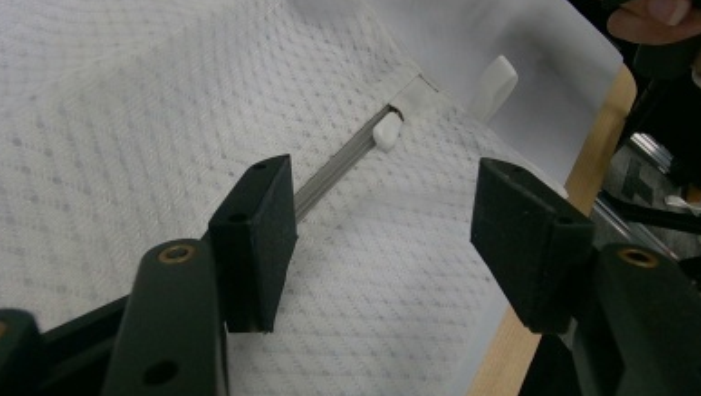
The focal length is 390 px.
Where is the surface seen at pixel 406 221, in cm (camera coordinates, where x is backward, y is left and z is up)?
(-16.3, -2.3, -1.0)

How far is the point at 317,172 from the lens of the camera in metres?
0.16

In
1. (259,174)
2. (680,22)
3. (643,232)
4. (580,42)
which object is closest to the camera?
(259,174)

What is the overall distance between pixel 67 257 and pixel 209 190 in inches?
1.77

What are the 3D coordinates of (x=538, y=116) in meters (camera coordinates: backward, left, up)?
(-0.225, -0.109, 0.047)

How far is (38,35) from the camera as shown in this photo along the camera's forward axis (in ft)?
0.45

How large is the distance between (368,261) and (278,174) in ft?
0.22

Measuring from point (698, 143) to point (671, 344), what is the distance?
1.68m

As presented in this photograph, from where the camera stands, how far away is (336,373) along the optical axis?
130 millimetres

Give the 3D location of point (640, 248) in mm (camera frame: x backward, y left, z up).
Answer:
(-73, -55, -10)

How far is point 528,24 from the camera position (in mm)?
261

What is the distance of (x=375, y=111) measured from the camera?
17.7 centimetres

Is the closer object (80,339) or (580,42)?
(80,339)

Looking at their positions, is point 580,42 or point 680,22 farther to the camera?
point 580,42

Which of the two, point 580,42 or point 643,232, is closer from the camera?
point 580,42

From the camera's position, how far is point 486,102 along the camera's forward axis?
6.85 inches

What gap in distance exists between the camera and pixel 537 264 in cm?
8.1

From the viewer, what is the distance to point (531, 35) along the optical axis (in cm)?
25.8

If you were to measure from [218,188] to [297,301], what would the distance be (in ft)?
0.16

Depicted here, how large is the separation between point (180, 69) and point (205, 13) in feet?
0.10

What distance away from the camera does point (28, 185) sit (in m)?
0.12

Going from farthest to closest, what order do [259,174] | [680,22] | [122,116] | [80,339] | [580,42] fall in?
1. [580,42]
2. [680,22]
3. [122,116]
4. [259,174]
5. [80,339]

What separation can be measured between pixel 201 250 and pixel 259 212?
1.3 centimetres
